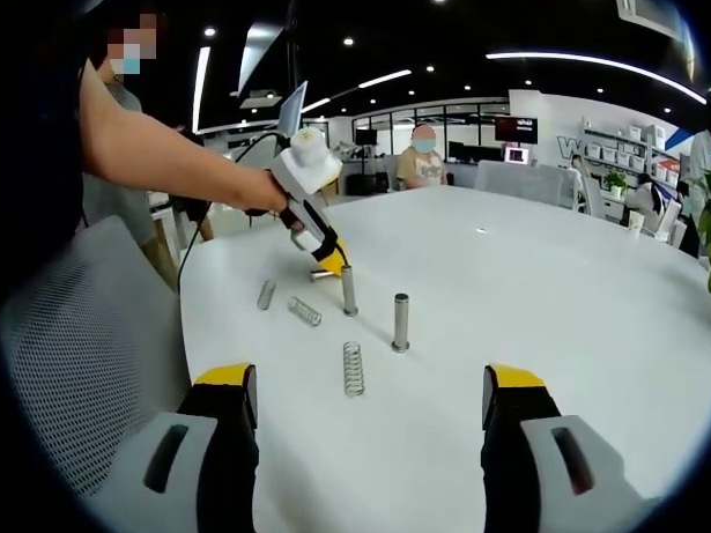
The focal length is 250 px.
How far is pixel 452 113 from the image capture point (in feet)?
14.89

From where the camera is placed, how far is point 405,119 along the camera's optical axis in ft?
16.40

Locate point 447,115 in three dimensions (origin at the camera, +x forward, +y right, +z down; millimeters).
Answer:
(4603, 2121, -3515)

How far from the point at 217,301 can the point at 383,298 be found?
0.24m

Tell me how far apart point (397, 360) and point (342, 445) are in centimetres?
9.3

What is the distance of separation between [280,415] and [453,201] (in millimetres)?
868

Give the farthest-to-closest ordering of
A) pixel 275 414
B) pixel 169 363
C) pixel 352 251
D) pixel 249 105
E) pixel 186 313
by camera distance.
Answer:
pixel 249 105 > pixel 352 251 > pixel 186 313 > pixel 169 363 > pixel 275 414

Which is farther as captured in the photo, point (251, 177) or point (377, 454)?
point (251, 177)

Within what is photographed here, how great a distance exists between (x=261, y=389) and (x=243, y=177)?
0.762 feet

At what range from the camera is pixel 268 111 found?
14.922 feet

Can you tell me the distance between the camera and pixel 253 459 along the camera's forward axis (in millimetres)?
90

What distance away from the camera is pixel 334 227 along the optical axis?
0.60 meters

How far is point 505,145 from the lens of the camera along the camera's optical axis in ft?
9.77

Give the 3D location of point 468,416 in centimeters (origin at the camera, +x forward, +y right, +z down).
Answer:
(14.1, 8.2, 11.1)

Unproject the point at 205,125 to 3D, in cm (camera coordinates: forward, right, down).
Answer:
(430.2, -361.3, -332.7)

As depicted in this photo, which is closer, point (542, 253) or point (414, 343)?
point (414, 343)

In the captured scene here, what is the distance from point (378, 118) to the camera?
201.28 inches

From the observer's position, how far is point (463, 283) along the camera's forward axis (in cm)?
31.2

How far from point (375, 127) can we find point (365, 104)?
0.66 metres

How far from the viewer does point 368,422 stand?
15.1cm

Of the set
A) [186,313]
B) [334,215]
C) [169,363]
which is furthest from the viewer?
[334,215]

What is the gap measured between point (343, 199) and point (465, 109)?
11.682 ft

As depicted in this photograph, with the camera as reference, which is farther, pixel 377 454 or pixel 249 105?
pixel 249 105
